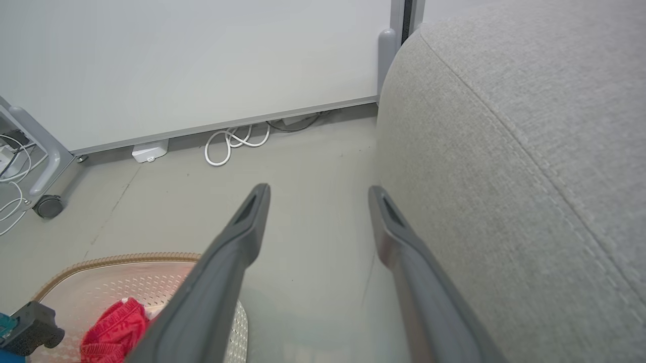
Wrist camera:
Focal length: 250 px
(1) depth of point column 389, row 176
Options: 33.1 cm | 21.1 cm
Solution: 33.1 cm
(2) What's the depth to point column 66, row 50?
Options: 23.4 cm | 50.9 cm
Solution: 50.9 cm
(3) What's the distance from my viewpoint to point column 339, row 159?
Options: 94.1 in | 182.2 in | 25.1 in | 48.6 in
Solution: 25.1 in
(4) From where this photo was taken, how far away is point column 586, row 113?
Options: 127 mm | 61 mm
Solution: 127 mm
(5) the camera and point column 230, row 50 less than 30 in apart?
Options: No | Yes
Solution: Yes
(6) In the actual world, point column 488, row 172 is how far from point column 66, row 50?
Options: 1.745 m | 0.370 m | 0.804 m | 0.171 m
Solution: 0.804 m
